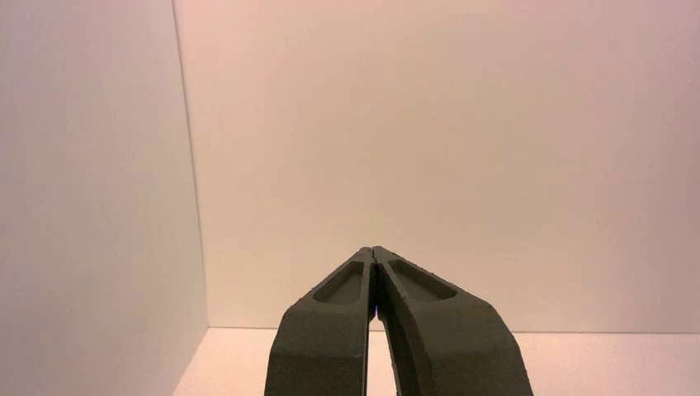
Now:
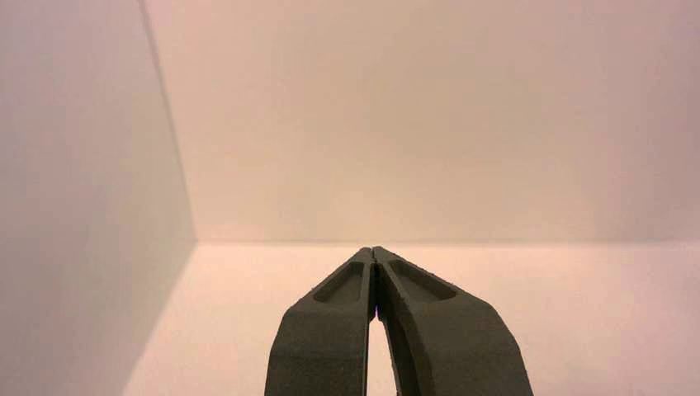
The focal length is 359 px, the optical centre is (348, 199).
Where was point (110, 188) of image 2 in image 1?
[140, 269]
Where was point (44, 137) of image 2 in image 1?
[96, 222]
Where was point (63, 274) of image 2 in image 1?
[89, 352]
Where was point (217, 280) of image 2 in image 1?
[228, 365]
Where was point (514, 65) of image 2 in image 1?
[511, 162]
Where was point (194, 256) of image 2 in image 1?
[206, 340]
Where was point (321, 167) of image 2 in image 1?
[335, 253]
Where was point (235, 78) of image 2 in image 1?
[260, 172]
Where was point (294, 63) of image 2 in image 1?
[313, 160]
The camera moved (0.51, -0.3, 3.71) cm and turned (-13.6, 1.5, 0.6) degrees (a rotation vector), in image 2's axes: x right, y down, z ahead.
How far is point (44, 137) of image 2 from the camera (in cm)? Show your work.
Same point in image 1: (96, 222)
Lens distortion: small
Corrected for the turn = (96, 222) rotated by (13.6, -1.5, -0.6) degrees = (78, 139)
Parallax in x = 78 - 44 = 34 px
Pixels from centre = 78 - 348 = -270 px
Depth = (focal length · move right - pixels from centre · move ahead) / parallax = (359 · 0.51 - (-270) · 3.71) / 34 = (183.09 - (-1001.7)) / 34 = 1184.79 / 34 = 34.8 cm
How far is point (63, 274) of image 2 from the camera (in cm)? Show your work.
Same point in image 1: (89, 352)
Lens distortion: small
Corrected for the turn = (89, 352) rotated by (13.6, -1.5, -0.6) degrees = (94, 263)
Parallax in x = 94 - 63 = 31 px
Pixels from centre = 94 - 348 = -254 px
Depth = (focal length · move right - pixels from centre · move ahead) / parallax = (359 · 0.51 - (-254) · 3.71) / 31 = (183.09 - (-942.34)) / 31 = 1125.43 / 31 = 36.3 cm
